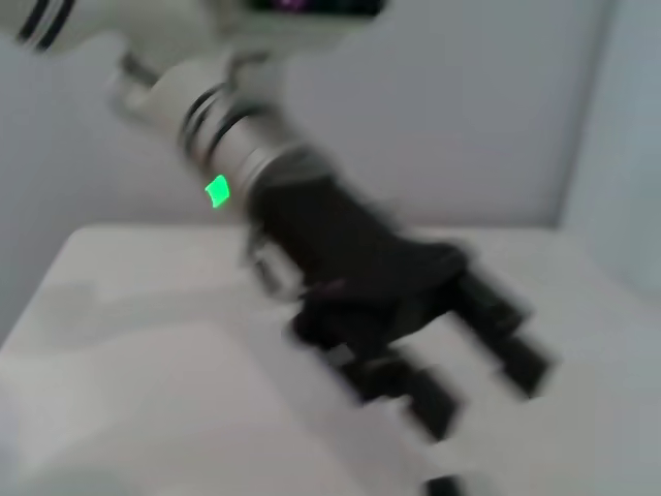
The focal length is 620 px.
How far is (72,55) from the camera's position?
0.655 metres

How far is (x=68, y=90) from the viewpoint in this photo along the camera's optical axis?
26.40 inches

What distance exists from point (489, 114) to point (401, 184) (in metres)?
0.127

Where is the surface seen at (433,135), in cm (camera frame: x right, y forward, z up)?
(11.1, 72.4, 13.2)

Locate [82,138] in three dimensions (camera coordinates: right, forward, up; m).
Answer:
(-0.280, 0.692, 0.122)

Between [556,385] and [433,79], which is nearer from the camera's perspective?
[556,385]

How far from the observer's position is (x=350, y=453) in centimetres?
40.3

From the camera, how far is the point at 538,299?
0.606 meters

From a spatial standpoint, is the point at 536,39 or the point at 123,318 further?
the point at 536,39

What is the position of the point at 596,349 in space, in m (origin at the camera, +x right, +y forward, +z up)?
(0.219, 0.533, -0.084)

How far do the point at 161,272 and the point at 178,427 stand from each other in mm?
217

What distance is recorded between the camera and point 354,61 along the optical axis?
68.1 centimetres

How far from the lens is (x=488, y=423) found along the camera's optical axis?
0.438 metres

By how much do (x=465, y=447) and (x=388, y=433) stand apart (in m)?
0.051

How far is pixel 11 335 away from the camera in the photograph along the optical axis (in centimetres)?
48.9

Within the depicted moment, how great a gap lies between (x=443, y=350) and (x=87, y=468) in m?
0.277

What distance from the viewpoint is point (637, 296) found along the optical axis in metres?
0.623

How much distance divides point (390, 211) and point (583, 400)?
1.132 ft

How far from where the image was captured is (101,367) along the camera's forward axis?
0.461m

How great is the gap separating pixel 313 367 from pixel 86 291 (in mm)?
223

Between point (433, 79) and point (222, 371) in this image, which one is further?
point (433, 79)
